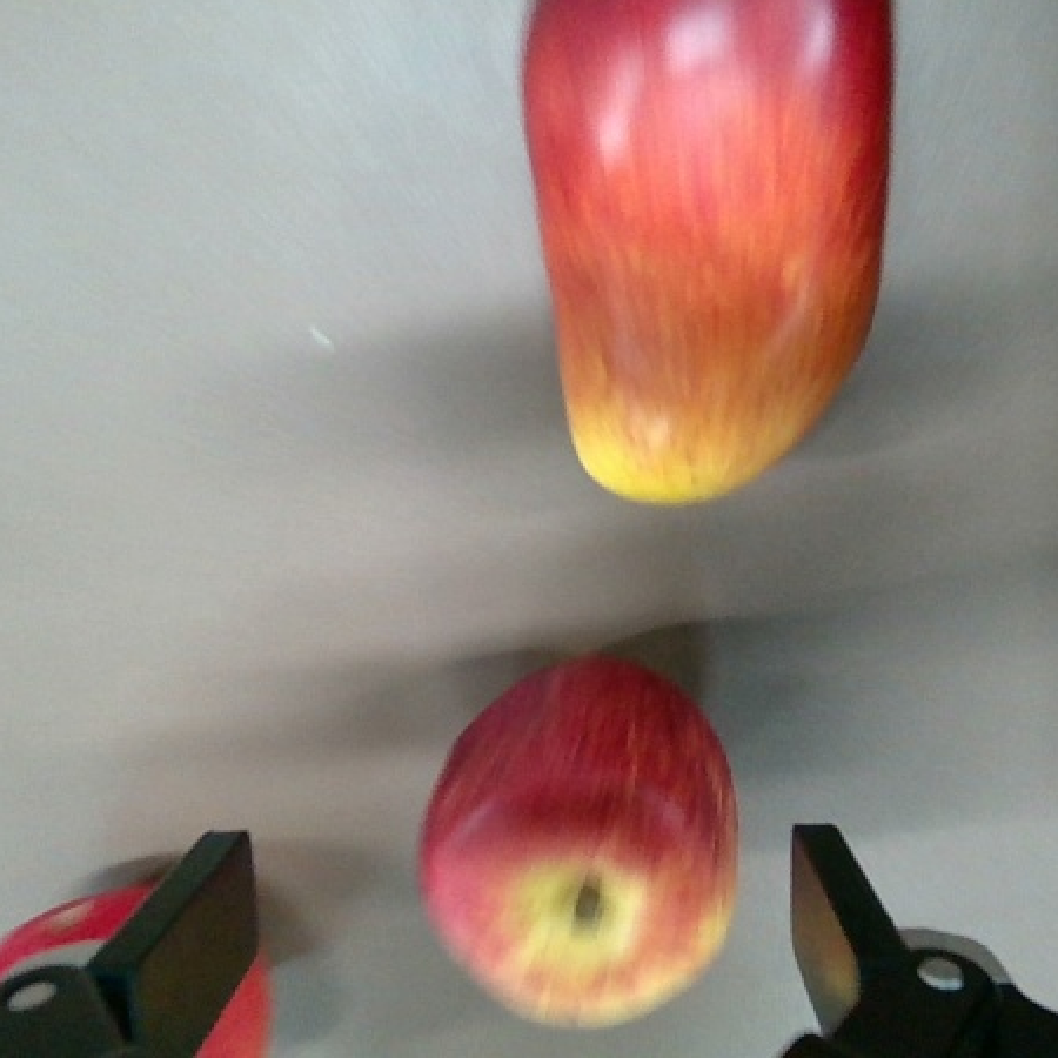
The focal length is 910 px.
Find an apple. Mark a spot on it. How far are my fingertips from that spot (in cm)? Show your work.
Where the fingertips would meet: pixel (528, 848), depth ~ 16.4 cm
Apple: pixel (581, 840), depth ~ 17.3 cm
Ahead = object depth - fingertip depth = 17.3 - 16.4 = 0.9 cm
Right of the fingertips ~ 1.0 cm
Down from the fingertips ~ 0.2 cm
Total distance = sqrt(ahead**2 + right**2 + down**2) = sqrt(0.9**2 + 1.0**2 + 0.2**2) = 1.4 cm
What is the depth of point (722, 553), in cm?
21.9
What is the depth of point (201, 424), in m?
0.21
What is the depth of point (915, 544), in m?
0.22
